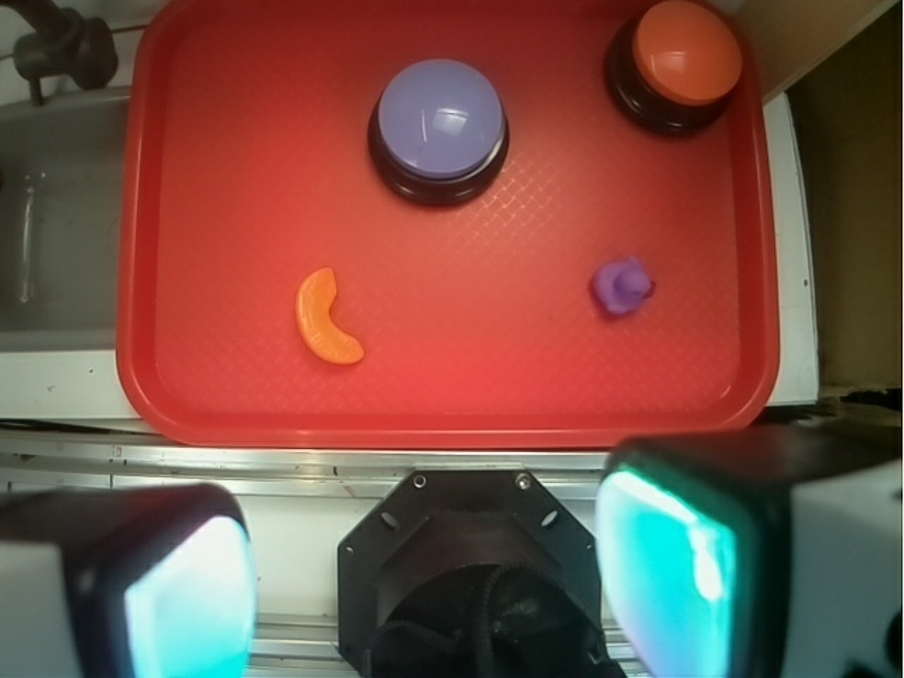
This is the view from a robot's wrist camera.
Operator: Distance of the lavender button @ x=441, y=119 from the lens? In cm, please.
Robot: 27.5 centimetres
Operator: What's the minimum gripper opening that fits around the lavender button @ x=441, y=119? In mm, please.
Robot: 74 millimetres
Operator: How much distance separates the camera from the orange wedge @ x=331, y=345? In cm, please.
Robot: 28.3 centimetres
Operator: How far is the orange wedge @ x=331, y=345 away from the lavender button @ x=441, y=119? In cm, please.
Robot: 15.1 centimetres
